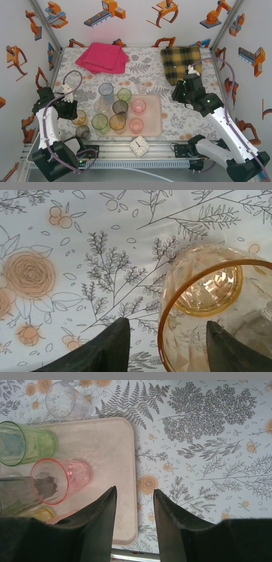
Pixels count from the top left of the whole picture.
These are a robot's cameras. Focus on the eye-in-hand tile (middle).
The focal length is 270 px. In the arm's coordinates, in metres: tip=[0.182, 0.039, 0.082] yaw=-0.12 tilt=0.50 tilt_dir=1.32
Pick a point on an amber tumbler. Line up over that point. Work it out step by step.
Amber tumbler: pixel (209, 288)
Spot straight below the gripper: (162, 281)
Error right in the image ≈ 0.038 m
Error up in the image ≈ -0.005 m
Image right, in the arm's axes = (cos(yaw), sin(yaw)) = (cos(-0.12), sin(-0.12)) = (0.993, -0.120)
Image up, in the arm's axes = (-sin(yaw), cos(yaw)) = (0.120, 0.993)
Move = error right · image right + error up · image up = 0.038 · (0.993, -0.120) + (-0.005) · (0.120, 0.993) = (0.037, -0.010) m
New position = tip + move = (0.182, 0.039) + (0.037, -0.010) = (0.219, 0.029) m
Length of the move = √(0.037² + (-0.010)²) = 0.038 m
Already lined up (within 0.02 m)? 0.038 ≥ 0.02, so no
